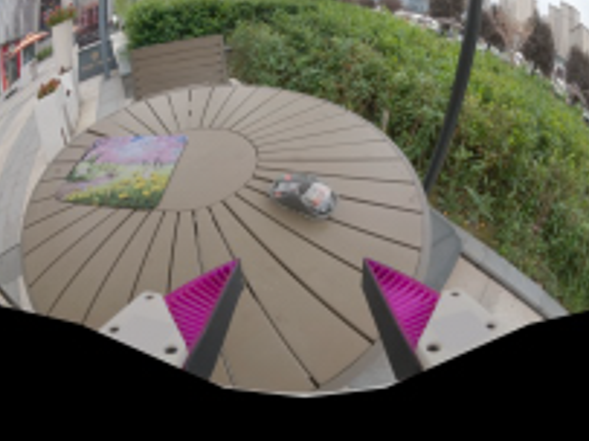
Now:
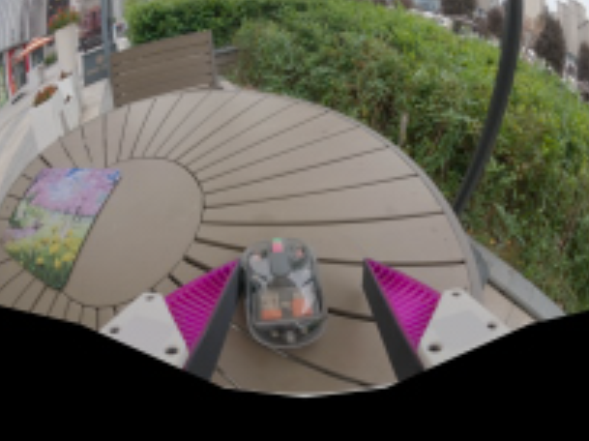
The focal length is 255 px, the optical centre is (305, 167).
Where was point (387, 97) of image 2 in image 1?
[371, 95]
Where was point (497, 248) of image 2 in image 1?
[471, 228]
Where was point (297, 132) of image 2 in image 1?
[308, 114]
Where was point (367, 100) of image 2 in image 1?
[352, 98]
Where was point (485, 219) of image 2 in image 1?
[459, 202]
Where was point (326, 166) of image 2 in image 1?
[329, 134]
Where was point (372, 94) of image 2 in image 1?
[358, 93]
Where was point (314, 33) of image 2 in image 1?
[305, 36]
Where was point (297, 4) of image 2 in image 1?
[288, 7]
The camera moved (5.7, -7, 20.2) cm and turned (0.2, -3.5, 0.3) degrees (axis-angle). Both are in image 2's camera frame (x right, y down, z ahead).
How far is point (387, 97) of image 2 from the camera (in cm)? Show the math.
Match in image 1: (371, 95)
Lens distortion: small
With the camera's turn undone = (371, 95) rotated by (-0.2, 3.5, -0.3) degrees = (387, 94)
Parallax in y = 94 − 97 = -3 px, too small to triangulate
Estimated depth ≈ 172.5 cm
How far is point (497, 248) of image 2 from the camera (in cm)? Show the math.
Match in image 1: (471, 228)
Lens distortion: too large to triangulate
Estimated depth ≈ 106.3 cm
